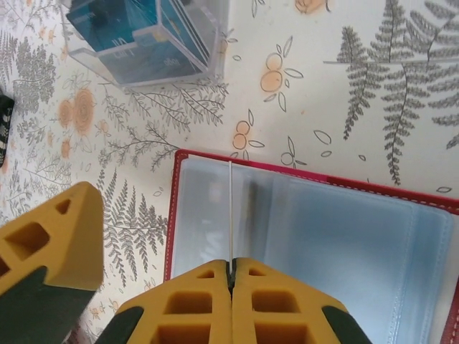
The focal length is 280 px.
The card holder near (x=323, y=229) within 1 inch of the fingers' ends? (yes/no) no
